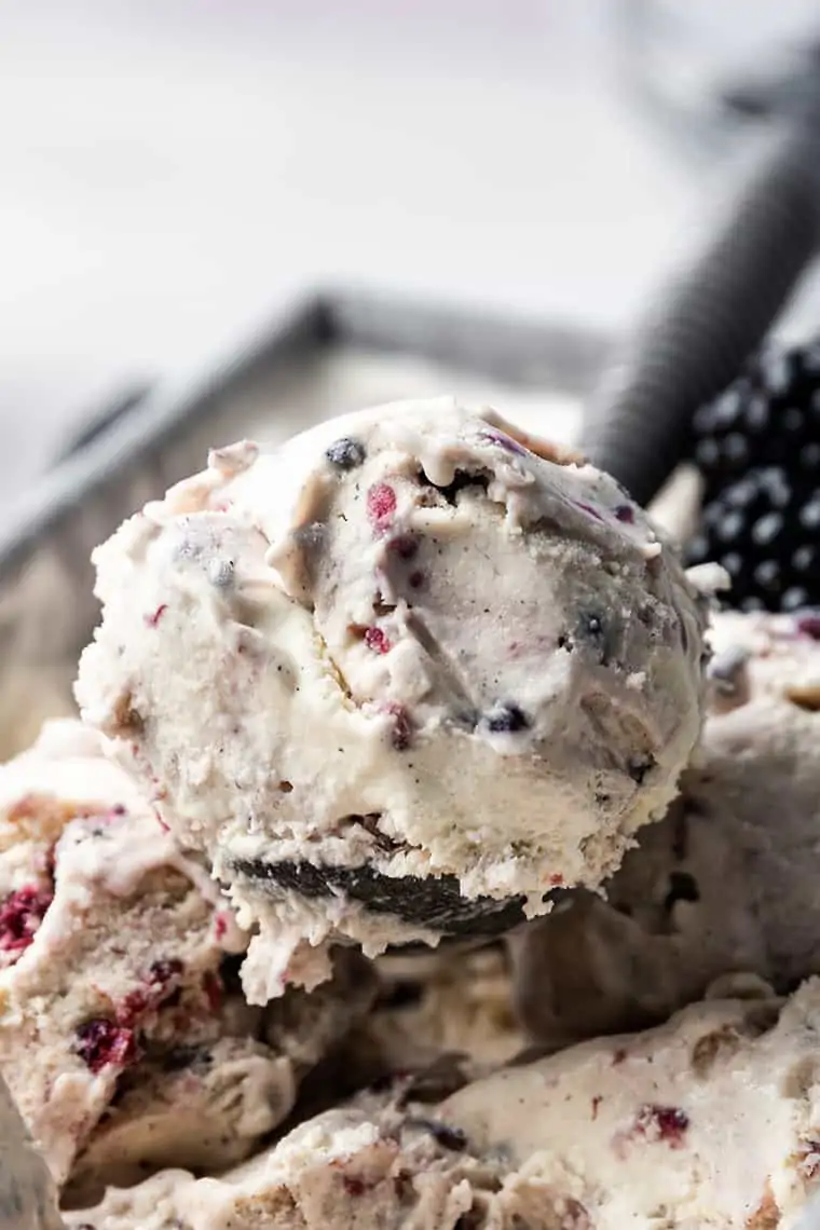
(1) Give me the width of the scoop of ice cream at pixel (396, 674), please. Answer in millimetres.
Solution: approximately 58 millimeters
(2) Camera-to-scoop of ice cream at pixel (396, 674) range? Answer in millimetres.
Solution: approximately 209 millimeters
